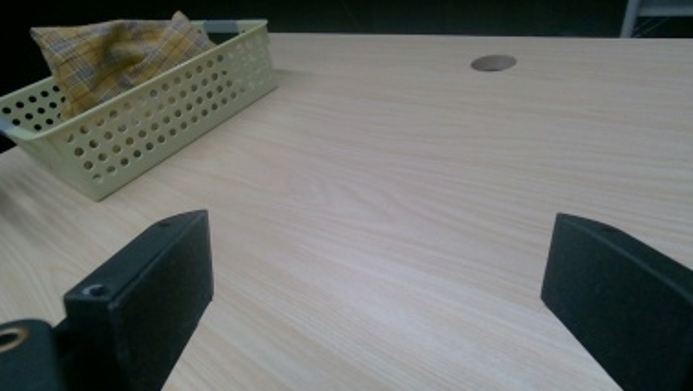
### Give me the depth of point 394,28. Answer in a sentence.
I'd say 173.8cm.

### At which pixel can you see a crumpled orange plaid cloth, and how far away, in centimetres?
116,42, 42.9cm

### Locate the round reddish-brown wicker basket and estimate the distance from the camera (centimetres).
This photo doesn't show any round reddish-brown wicker basket.

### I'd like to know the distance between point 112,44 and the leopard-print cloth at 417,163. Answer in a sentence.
This photo doesn't show any leopard-print cloth.

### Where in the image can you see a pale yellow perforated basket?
123,117

